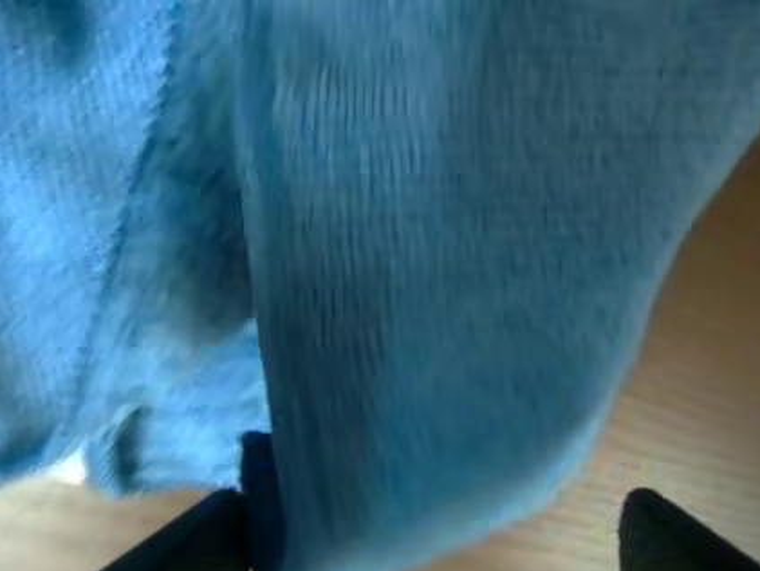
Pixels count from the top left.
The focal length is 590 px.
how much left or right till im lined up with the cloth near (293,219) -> Looks like 2.3cm to the left.
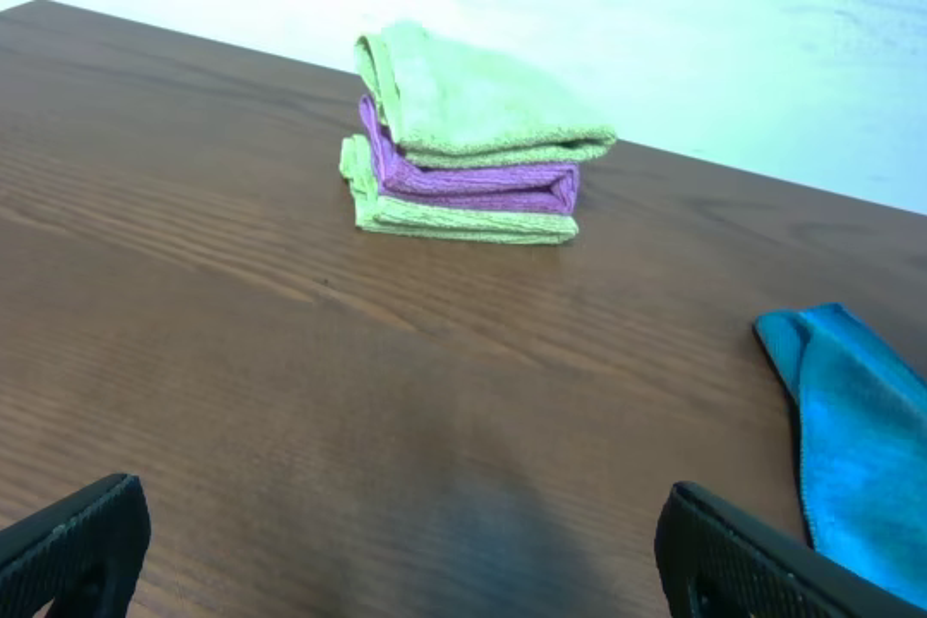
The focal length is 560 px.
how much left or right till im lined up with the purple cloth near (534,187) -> Looks like 9.2cm to the right.
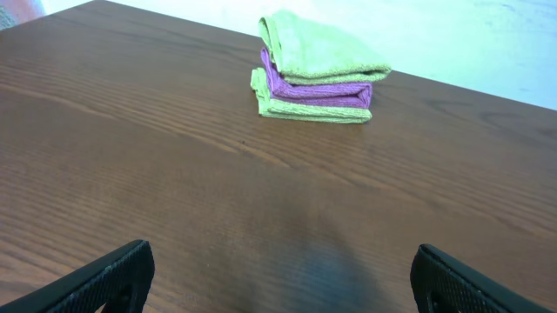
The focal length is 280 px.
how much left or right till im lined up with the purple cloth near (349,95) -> Looks like 9.2cm to the right.
